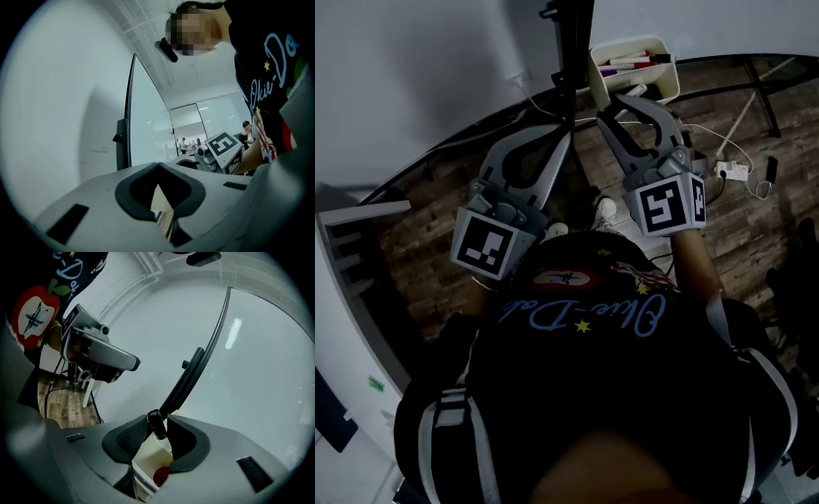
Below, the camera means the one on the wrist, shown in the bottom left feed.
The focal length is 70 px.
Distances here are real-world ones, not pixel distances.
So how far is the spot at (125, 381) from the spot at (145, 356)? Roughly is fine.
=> Straight line: 22 cm.
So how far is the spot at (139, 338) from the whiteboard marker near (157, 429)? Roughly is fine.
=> Straight line: 68 cm.
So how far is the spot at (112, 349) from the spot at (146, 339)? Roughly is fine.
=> Straight line: 53 cm.
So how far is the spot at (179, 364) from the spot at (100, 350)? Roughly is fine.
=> Straight line: 38 cm.
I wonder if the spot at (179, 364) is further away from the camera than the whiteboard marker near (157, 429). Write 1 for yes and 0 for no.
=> 1
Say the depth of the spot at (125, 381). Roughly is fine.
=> Its depth is about 49 cm.
